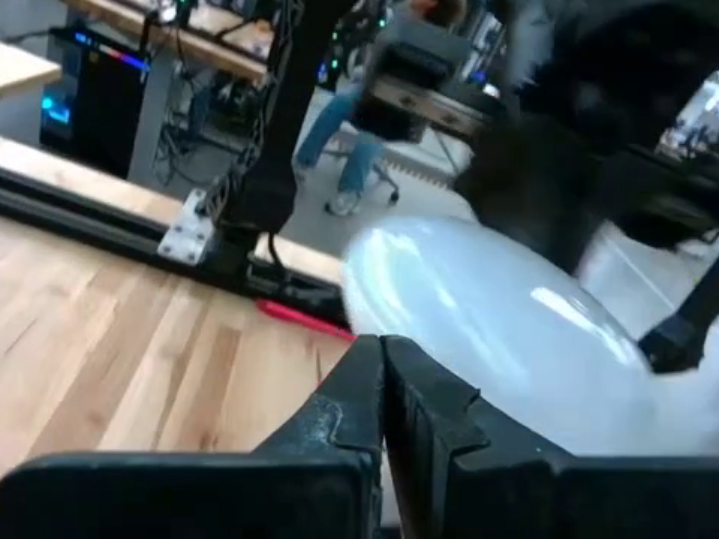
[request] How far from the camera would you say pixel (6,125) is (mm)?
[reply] About 2008 mm.
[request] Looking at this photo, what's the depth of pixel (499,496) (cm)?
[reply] About 4.7 cm.
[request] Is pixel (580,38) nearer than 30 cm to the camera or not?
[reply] Yes.
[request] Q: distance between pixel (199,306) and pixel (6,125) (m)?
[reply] About 2.072 m.
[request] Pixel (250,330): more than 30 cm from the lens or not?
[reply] Yes.
